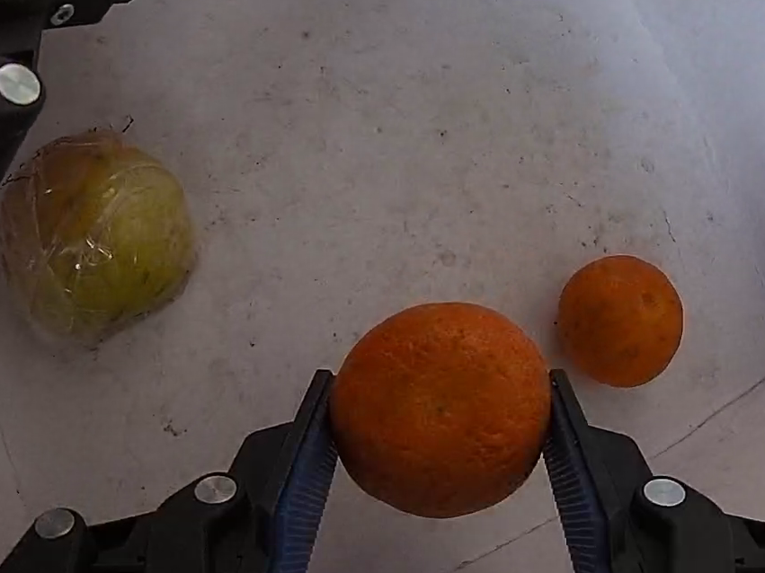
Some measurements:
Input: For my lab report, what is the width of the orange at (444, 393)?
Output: In reality, the orange at (444, 393) is 0.04 metres wide.
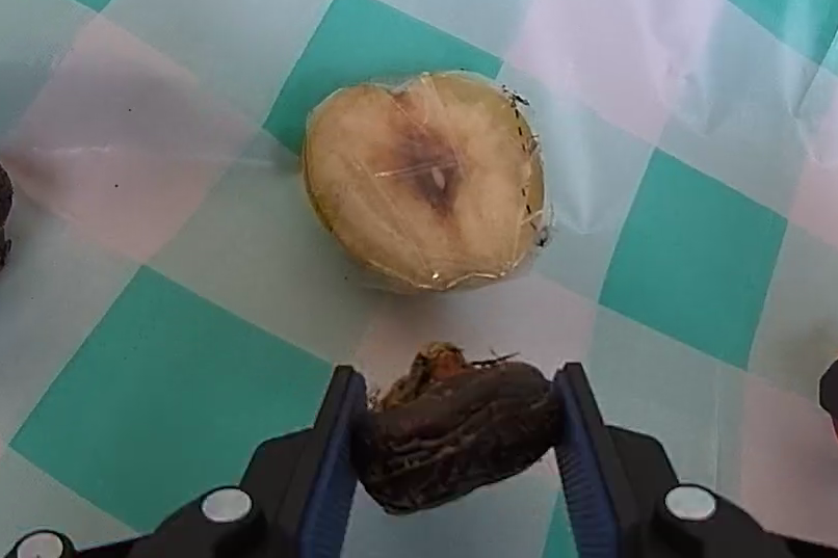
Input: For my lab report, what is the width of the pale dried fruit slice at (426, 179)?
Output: In reality, the pale dried fruit slice at (426, 179) is 0.06 metres wide.
